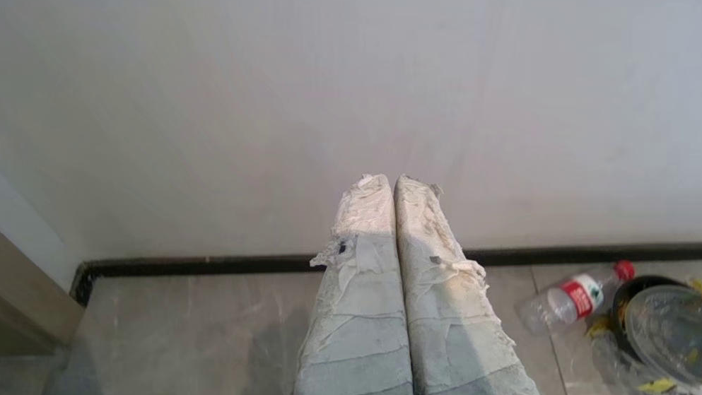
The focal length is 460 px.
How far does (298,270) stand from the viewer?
2.729 feet

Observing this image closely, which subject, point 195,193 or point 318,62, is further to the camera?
point 195,193

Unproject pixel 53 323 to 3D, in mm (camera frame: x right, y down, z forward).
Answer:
(-473, 200, 710)

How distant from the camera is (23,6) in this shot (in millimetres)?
459

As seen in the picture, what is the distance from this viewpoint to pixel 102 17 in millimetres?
468

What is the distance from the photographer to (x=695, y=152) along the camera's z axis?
642 mm

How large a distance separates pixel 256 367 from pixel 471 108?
51.2 cm

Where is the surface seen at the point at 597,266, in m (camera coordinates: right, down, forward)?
(0.450, 0.126, 0.822)

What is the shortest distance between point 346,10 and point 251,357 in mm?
544

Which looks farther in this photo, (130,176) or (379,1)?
(130,176)

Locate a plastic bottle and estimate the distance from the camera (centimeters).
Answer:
(569, 299), 72.3 centimeters

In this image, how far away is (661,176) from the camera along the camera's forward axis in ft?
2.225

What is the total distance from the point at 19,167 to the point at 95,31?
0.907 feet

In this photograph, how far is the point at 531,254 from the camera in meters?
0.816

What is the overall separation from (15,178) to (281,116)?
40.3cm

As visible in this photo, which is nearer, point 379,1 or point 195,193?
point 379,1

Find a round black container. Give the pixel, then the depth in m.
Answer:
(675,333), 0.676 m

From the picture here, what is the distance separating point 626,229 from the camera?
77.8 cm

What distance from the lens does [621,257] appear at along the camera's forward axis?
0.821 metres
